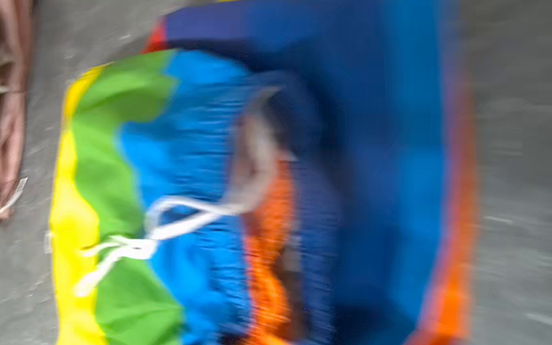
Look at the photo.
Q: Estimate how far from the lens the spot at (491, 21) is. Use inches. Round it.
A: Depth: 8 inches.
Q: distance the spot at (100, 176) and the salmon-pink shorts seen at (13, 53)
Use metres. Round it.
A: 0.27 metres or so.
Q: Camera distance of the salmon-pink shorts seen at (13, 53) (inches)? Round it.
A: Looks like 13 inches.
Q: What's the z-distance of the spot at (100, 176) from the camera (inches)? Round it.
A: About 8 inches.
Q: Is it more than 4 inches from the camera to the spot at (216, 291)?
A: Yes
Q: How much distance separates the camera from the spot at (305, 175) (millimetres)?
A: 169 millimetres.
